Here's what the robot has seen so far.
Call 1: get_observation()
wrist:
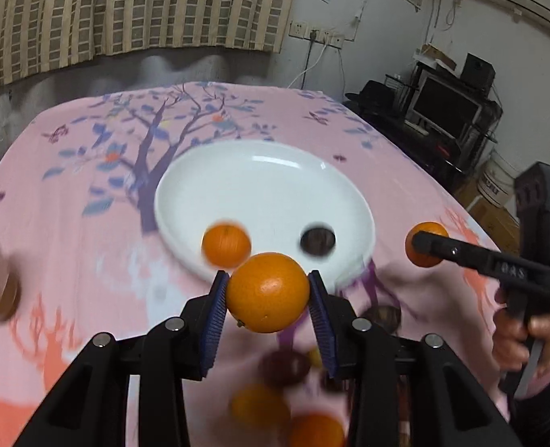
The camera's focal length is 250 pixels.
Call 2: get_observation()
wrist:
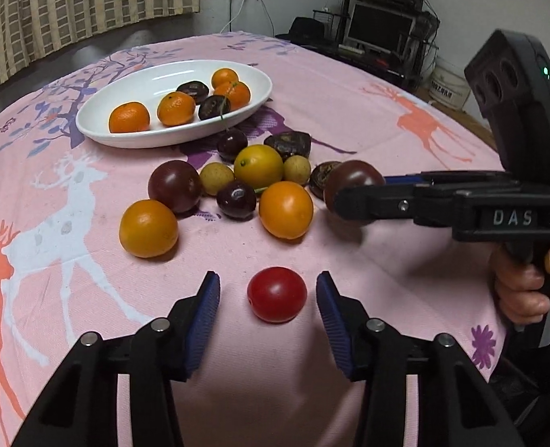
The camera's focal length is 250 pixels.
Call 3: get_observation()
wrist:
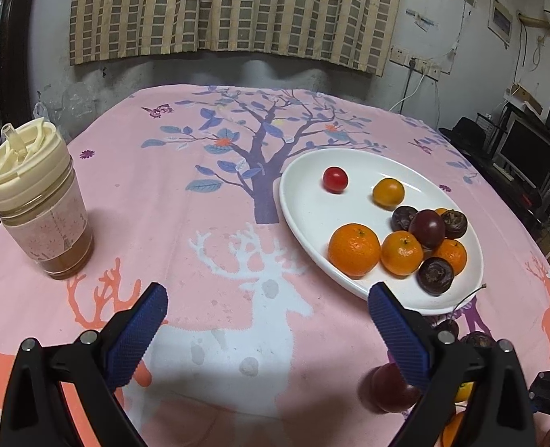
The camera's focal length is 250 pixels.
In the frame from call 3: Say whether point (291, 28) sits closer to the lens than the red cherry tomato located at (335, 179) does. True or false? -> False
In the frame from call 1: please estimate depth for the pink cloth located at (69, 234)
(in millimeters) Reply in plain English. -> Around 211 millimeters.
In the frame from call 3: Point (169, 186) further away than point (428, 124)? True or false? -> False
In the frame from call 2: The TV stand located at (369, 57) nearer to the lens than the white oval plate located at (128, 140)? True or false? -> False
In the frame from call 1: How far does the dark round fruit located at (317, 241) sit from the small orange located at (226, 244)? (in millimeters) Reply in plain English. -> Estimated: 95 millimeters.
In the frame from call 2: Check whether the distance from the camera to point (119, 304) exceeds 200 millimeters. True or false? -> False
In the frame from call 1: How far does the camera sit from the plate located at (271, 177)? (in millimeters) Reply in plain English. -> Roughly 350 millimeters.
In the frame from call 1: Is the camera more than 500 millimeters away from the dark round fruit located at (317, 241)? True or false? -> False
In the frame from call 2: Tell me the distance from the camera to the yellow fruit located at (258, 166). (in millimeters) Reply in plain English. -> Approximately 171 millimeters.
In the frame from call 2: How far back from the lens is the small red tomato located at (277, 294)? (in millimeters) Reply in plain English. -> Maybe 117 millimeters.
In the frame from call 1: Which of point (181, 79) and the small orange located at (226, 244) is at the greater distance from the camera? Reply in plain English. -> That would be point (181, 79).
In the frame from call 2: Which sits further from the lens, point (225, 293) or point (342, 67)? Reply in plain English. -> point (342, 67)
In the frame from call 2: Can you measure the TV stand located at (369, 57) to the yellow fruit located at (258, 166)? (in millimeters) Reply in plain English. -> The distance is about 1196 millimeters.
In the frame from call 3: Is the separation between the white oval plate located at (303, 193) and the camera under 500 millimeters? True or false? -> True
